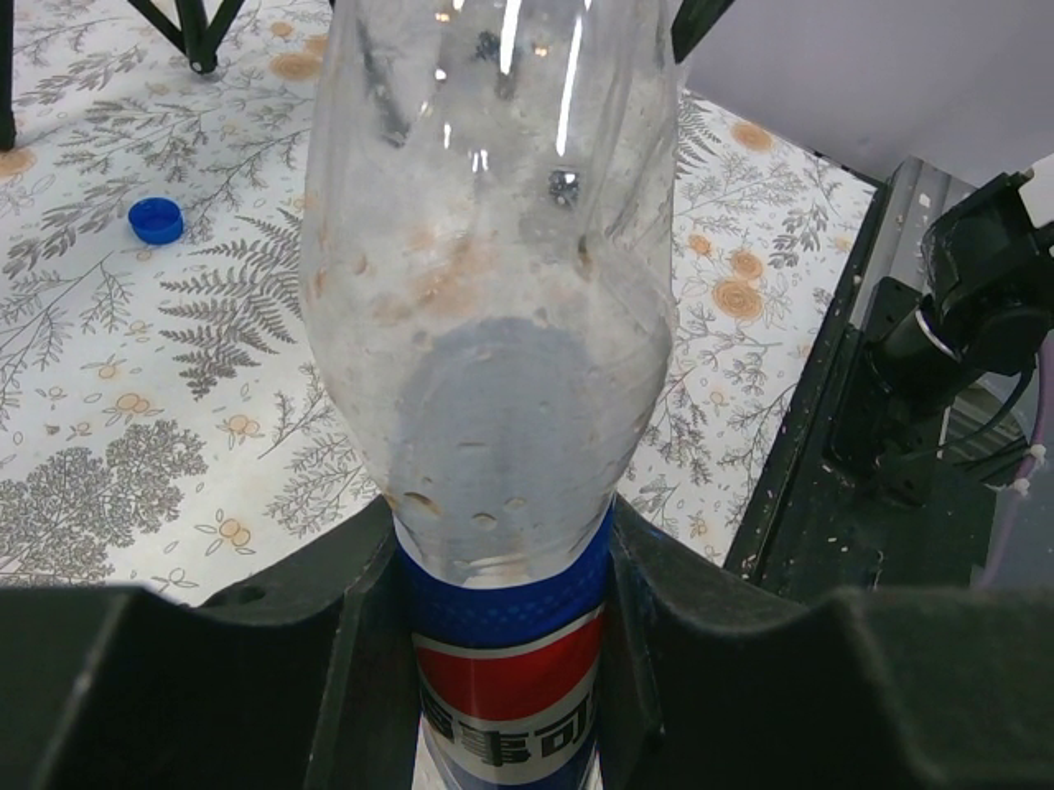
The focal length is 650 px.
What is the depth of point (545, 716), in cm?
9.6
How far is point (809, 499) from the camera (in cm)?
40.5
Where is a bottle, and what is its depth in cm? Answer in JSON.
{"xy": [488, 303], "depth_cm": 5.9}
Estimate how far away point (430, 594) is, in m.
0.087
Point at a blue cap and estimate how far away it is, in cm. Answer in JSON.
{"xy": [155, 218], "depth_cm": 40.7}
